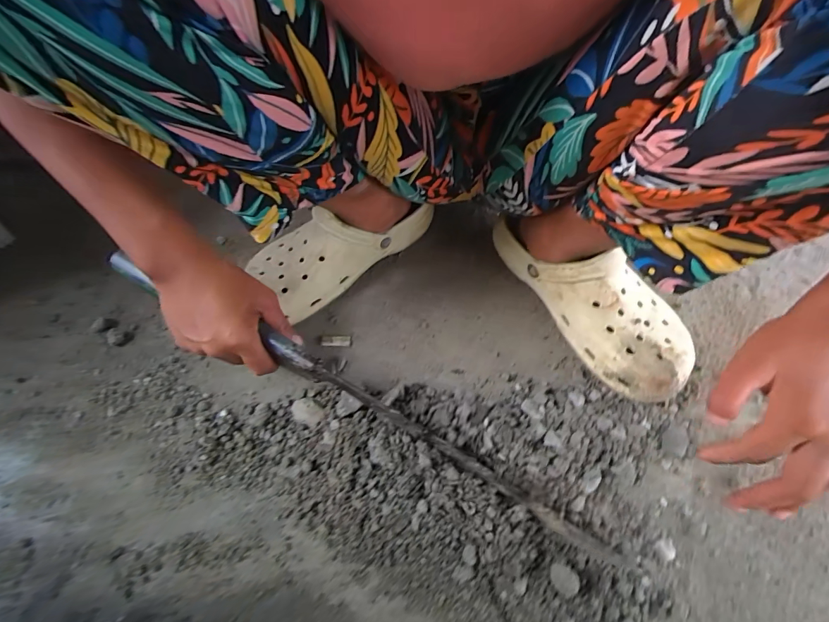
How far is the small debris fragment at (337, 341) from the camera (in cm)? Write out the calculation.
Edges: (319, 341), (352, 341)
Actual size ≈ 3.5 cm
Apparent size = 352 - 319 = 33 px
Focal length ≈ 390 px
Depth = focal length × actual size / apparent size = 390 × 3.5 / 33 = 41.4 cm
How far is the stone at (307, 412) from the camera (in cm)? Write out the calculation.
Edges: (291, 412), (324, 412)
Actual size ≈ 3.3 cm
Apparent size = 324 - 291 = 33 px
Depth = focal length × actual size / apparent size = 390 × 3.3 / 33 = 39.0 cm
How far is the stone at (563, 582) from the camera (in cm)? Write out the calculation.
Edges: (564, 564), (564, 597)
Actual size ≈ 2.5 cm
Apparent size = 597 - 564 = 33 px
Depth = focal length × actual size / apparent size = 390 × 2.5 / 33 = 29.5 cm
